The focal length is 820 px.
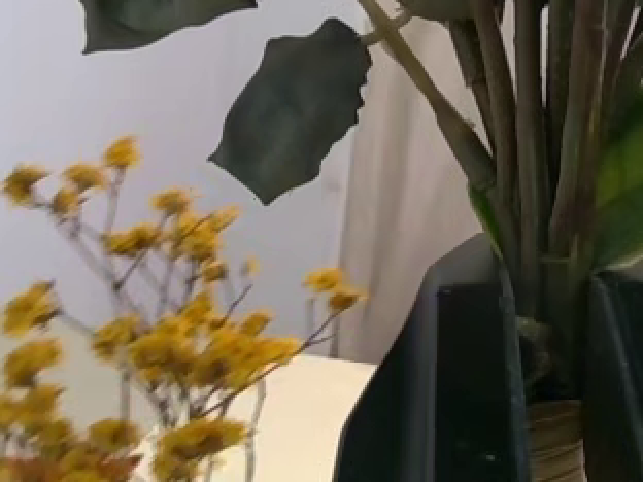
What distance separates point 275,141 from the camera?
10.8 centimetres

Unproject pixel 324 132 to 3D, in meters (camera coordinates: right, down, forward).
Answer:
(0.001, -0.014, 0.105)

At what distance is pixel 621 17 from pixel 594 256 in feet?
0.084

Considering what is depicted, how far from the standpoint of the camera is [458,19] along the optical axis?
0.286ft

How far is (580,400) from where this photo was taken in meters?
0.087

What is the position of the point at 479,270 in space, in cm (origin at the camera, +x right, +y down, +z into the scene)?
(1.6, 0.3, 8.4)

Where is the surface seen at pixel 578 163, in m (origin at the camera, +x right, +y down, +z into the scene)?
(0.026, -0.008, 0.081)

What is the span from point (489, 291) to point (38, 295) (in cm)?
20.2

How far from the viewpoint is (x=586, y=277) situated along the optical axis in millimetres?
86

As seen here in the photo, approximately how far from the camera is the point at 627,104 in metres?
0.084

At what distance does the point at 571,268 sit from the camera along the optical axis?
3.36 inches

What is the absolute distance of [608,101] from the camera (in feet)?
0.267

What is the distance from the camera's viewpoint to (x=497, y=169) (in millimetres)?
87

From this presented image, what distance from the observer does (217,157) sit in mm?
113
